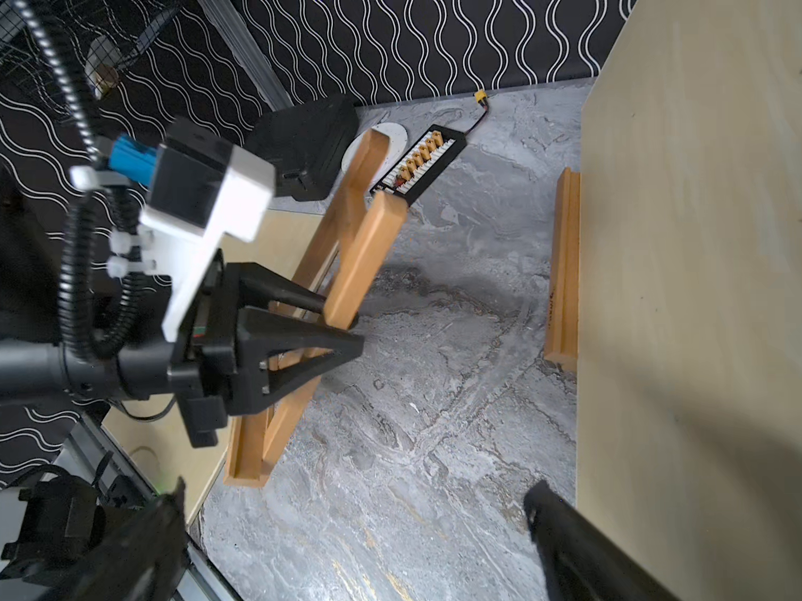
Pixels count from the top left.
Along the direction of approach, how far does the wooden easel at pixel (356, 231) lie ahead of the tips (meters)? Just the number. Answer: 0.170
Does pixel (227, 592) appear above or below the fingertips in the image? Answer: below
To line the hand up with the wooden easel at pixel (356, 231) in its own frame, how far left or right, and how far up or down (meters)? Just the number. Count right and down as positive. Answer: [-0.005, -0.028]
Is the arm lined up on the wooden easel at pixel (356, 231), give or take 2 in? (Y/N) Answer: Y
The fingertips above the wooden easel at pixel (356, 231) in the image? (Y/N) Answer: N
